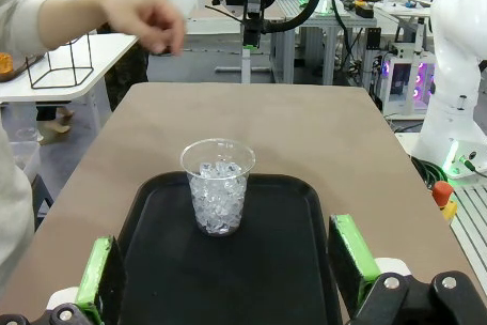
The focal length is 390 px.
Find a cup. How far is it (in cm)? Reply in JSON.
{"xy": [216, 163], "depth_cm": 50.0}
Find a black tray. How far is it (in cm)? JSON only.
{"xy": [245, 295], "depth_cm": 41.1}
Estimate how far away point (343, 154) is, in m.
0.675
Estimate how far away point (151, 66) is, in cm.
354.9
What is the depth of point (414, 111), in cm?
264.0
